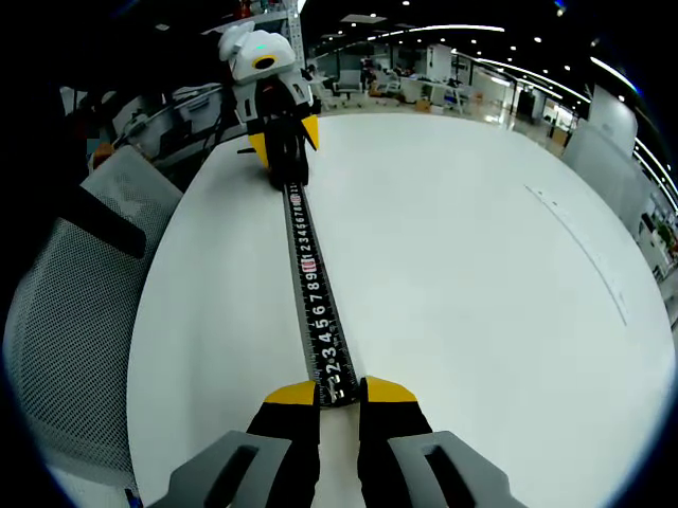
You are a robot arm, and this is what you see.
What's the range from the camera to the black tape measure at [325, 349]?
The camera is separated from the black tape measure at [325, 349] by 0.128 meters.
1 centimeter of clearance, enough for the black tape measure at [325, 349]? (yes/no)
no
